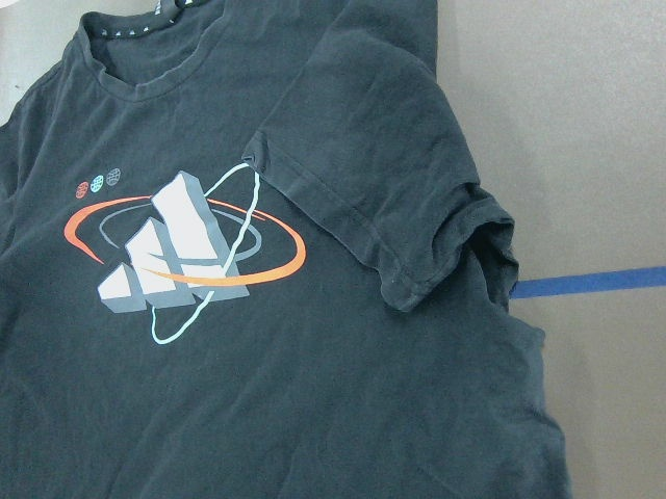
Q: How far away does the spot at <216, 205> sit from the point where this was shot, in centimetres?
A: 38.5 cm
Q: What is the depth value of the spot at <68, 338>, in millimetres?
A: 445 mm
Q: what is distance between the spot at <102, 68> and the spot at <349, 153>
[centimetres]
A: 29.3 cm
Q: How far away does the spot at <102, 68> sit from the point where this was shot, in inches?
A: 18.3 in
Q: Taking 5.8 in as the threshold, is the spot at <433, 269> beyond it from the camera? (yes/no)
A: yes
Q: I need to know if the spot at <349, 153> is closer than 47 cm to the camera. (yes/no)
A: yes
